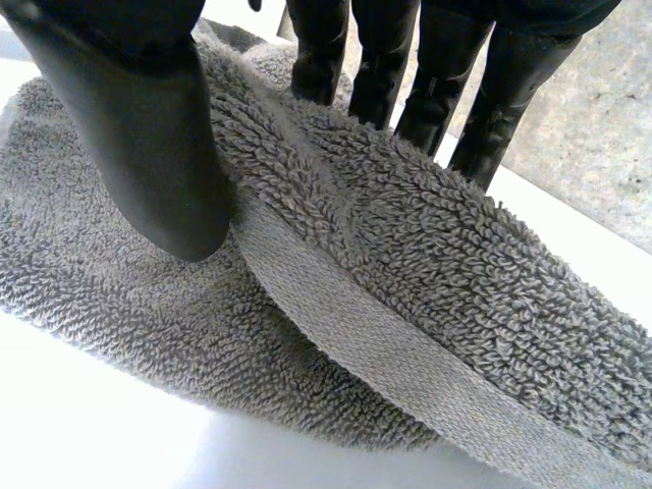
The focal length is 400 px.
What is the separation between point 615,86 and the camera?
22.13 inches

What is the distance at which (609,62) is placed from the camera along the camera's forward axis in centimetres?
56.2

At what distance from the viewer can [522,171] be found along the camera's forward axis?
2.168ft

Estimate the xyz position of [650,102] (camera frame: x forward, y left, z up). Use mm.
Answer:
(542, -447, 189)

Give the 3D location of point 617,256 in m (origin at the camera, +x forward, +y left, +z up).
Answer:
(0.540, -0.401, -0.020)

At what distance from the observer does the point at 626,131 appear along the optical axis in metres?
0.564

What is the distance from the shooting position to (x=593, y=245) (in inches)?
21.43

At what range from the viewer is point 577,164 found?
1.998ft

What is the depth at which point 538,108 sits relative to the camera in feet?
2.065

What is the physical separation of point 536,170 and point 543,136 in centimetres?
5.5

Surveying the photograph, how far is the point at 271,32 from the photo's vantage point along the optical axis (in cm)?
92.3

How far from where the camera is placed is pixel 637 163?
562 millimetres

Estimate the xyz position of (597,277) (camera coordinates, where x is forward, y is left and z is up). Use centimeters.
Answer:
(48.7, -33.7, -4.5)

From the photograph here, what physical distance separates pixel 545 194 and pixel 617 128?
128 millimetres
